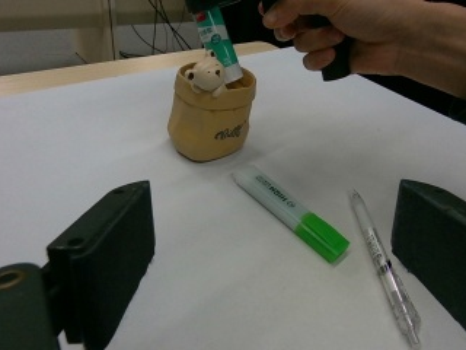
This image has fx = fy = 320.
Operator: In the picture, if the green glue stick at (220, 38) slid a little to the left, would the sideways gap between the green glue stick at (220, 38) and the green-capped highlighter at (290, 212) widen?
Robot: yes
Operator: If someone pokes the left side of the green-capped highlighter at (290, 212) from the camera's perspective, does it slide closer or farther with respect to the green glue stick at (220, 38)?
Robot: farther
